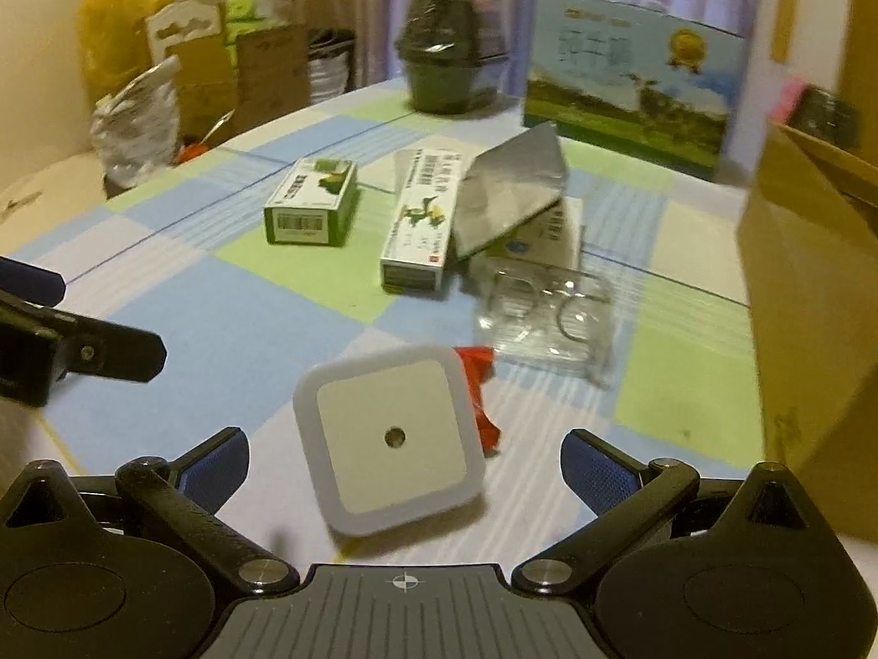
| width (the white square night-light plug) (inches) | 2.5 |
| d(the brown cardboard box seen at 268,87, the white square night-light plug seen at 386,425) (inches) | 51.8 |
| farther of the white square night-light plug and the brown cardboard box seen at 268,87 | brown cardboard box |
